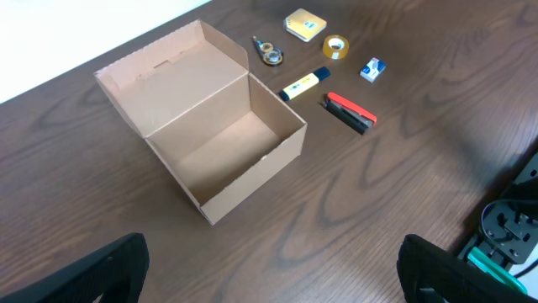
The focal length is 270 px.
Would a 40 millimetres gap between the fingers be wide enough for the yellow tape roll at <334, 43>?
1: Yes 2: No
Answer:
2: No
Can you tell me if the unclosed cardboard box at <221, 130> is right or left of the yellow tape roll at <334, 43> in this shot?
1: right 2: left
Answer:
2: left
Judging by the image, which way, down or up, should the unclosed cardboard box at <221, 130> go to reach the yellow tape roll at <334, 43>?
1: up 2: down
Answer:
1: up
